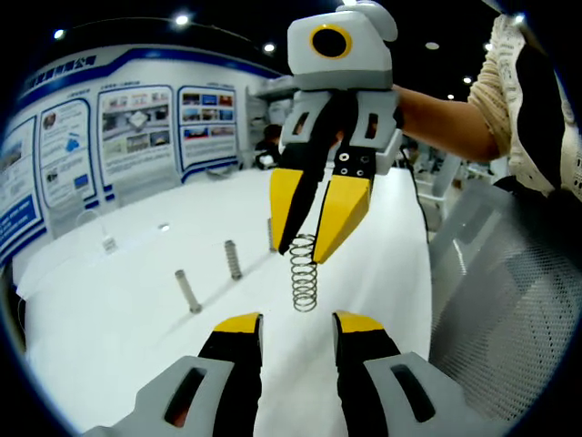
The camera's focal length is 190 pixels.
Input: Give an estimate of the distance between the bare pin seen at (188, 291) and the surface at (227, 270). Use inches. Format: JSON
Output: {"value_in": 3.7}
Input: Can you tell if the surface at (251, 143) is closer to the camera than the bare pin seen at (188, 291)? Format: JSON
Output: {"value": false}
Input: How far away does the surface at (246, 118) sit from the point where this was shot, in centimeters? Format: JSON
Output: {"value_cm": 258.5}
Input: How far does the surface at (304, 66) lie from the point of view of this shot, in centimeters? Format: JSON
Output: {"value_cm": 10.3}
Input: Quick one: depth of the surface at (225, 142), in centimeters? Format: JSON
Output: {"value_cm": 238.9}
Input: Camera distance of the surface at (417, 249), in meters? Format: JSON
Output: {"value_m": 0.297}
